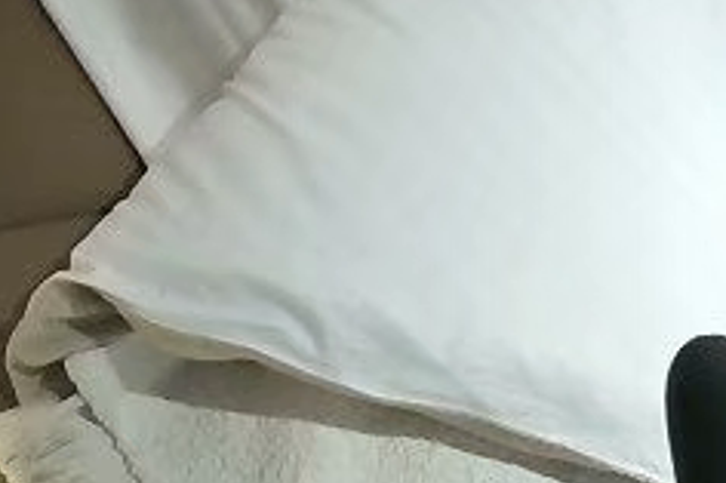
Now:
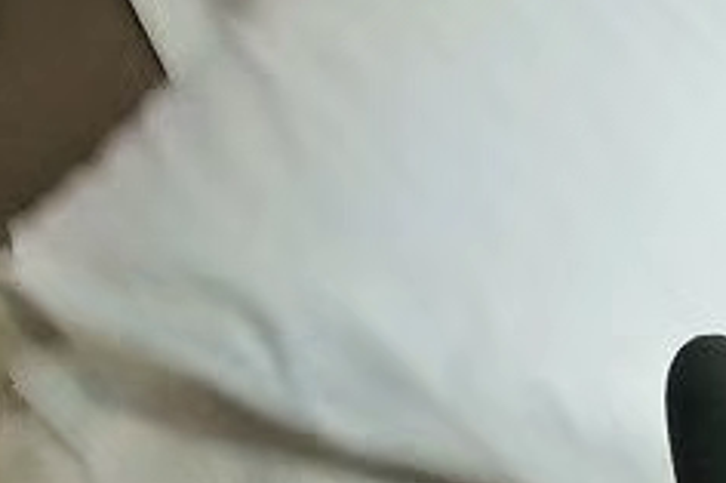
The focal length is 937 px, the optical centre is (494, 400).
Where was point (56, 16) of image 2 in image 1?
[1, 52]
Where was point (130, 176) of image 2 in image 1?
[179, 207]
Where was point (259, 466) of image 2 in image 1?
[304, 425]
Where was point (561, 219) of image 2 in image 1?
[516, 236]
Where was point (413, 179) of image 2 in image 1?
[408, 207]
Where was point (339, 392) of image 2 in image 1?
[366, 366]
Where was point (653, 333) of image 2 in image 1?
[584, 315]
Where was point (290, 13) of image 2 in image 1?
[299, 79]
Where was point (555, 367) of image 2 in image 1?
[521, 341]
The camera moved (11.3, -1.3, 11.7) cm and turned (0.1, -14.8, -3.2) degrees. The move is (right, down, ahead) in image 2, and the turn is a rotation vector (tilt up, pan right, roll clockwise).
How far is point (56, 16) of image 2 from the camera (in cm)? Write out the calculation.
Match in image 1: (1, 52)
Lens distortion: small
With the camera's turn undone = (1, 52) rotated by (-0.1, 14.8, 3.2) degrees = (296, 67)
Disparity in x = 296 − 56 = 240 px
Pixels from centre = 296 − 494 = -198 px
Depth = (focal length × move right − pixels from centre × move ahead) ÷ disparity = (937 × 11.3 − (-198) × 11.7) ÷ 240 = (10588.1 − (-2316.6)) ÷ 240 = 12904.7 ÷ 240 = 53.8 cm
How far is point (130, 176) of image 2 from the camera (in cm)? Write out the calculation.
Match in image 1: (179, 207)
Lens distortion: small
With the camera's turn undone = (179, 207) rotated by (-0.1, 14.8, 3.2) degrees = (442, 208)
Disparity in x = 442 − 130 = 312 px
Pixels from centre = 442 − 494 = -52 px
Depth = (focal length × move right − pixels from centre × move ahead) ÷ disparity = (937 × 11.3 − (-52) × 11.7) ÷ 312 = (10588.1 − (-608.4)) ÷ 312 = 11196.5 ÷ 312 = 35.9 cm
